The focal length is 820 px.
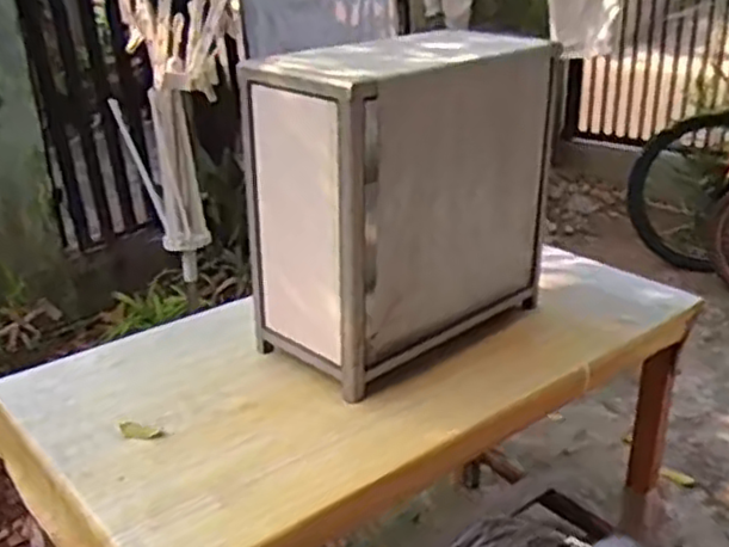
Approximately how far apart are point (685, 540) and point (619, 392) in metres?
0.771

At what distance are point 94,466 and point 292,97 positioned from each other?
587 millimetres

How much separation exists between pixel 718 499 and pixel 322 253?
1562 millimetres

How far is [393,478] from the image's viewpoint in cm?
115.7

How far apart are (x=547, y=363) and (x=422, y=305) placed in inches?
9.43

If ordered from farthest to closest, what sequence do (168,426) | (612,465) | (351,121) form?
(612,465) > (168,426) > (351,121)

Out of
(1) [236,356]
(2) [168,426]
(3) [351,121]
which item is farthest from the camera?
(1) [236,356]

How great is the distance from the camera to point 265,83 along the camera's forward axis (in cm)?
117.0

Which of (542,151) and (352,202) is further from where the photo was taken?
(542,151)

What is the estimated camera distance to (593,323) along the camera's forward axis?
1.549 metres

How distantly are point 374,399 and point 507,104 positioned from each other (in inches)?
20.03

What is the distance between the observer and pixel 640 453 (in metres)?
1.809

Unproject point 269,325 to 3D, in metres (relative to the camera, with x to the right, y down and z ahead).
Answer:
(-0.163, 0.088, 1.401)

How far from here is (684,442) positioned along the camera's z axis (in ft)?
8.032

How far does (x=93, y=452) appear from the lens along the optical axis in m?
1.184

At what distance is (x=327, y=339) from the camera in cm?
132.2

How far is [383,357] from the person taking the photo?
1332 millimetres

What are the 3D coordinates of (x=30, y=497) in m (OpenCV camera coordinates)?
(-0.516, 0.345, 1.263)

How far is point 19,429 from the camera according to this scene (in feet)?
4.177

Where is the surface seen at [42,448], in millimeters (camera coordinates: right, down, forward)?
(-462, 251, 1174)

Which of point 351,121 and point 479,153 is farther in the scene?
point 479,153

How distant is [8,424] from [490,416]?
75.2 cm
